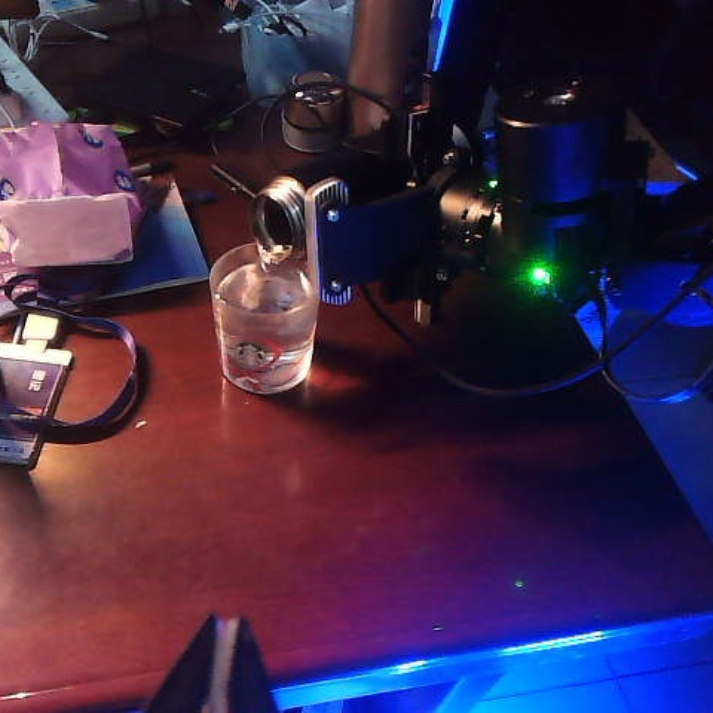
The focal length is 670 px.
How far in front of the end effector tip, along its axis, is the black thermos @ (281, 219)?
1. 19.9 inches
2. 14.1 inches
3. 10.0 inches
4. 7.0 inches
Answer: 2
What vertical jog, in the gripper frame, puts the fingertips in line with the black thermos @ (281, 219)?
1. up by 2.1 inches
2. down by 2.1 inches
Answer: 2
